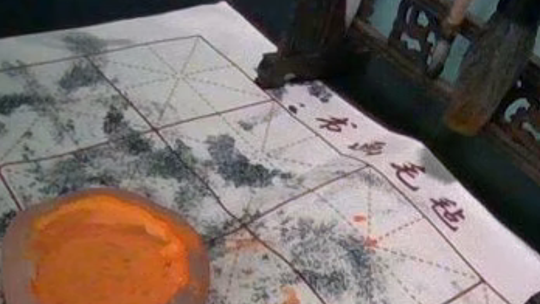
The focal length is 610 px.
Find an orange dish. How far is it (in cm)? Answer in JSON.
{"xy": [104, 267], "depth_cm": 28.3}
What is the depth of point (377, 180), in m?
0.38
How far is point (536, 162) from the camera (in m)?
0.34
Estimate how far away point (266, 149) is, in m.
0.40
